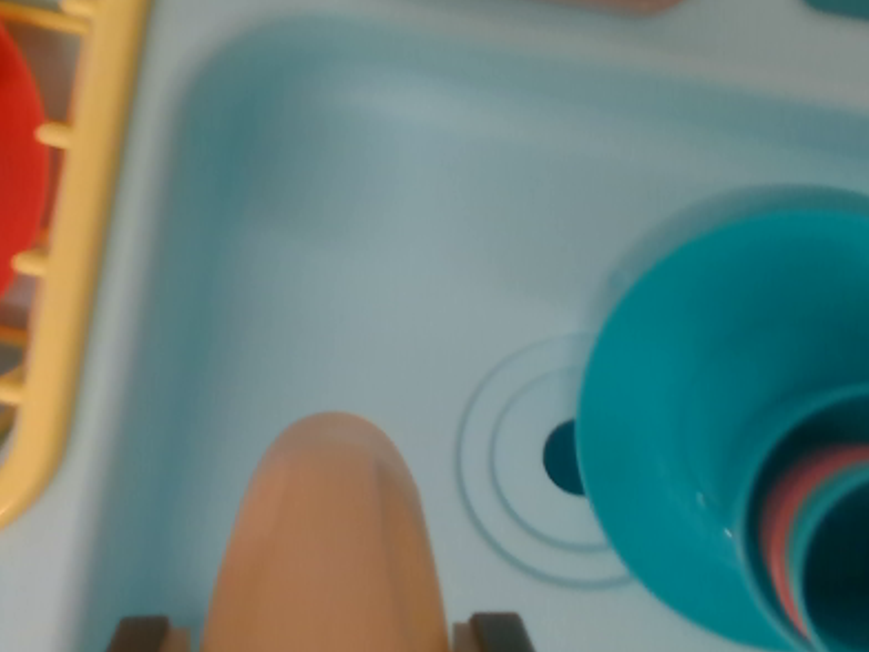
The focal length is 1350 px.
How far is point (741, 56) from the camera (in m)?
0.252
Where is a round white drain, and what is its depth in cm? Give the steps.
Location: (519, 475)
Opposite edges: (515, 355), (553, 580)
Size in the image = sqrt((553 - 515)^2 + (580 - 355)^2) = 228 px
Actual size: about 5.3 cm
Distance from the camera = focal length * actual size / size in the image = 1350 * 5.3 / 228 = 31.4 cm
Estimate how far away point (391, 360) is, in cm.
32.0
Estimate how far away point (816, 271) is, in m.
0.307
